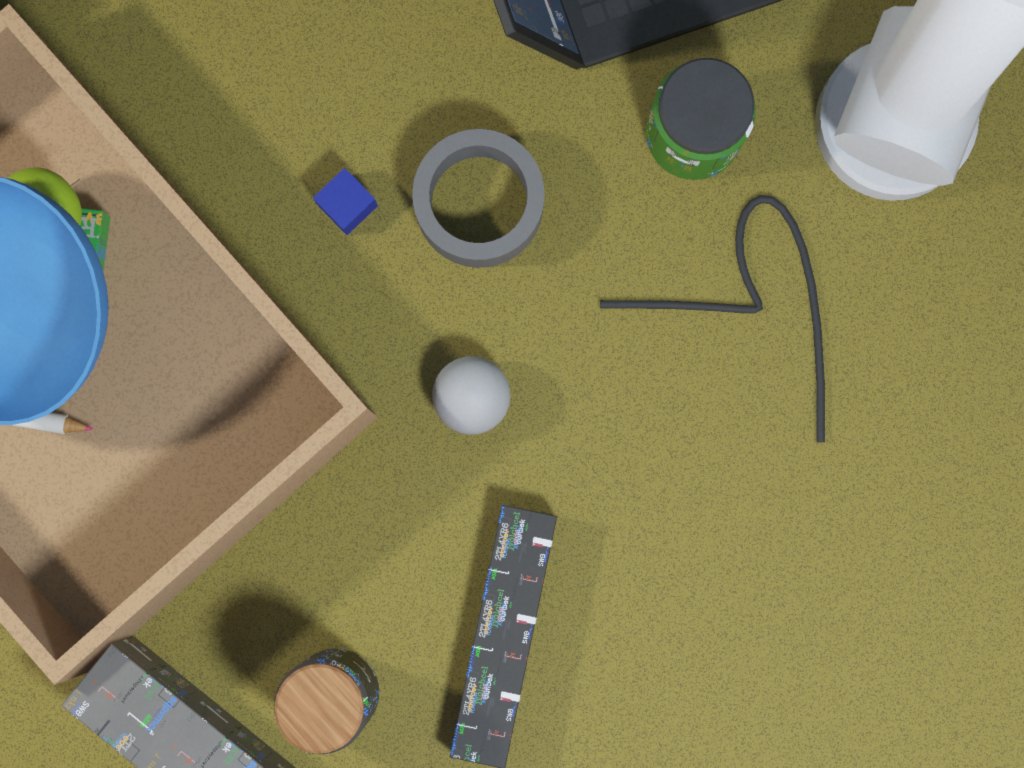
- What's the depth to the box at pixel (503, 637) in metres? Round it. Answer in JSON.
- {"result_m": 1.5}
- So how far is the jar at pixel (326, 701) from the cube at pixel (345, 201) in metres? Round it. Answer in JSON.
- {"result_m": 0.4}
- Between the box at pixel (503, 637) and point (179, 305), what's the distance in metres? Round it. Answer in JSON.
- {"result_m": 0.4}
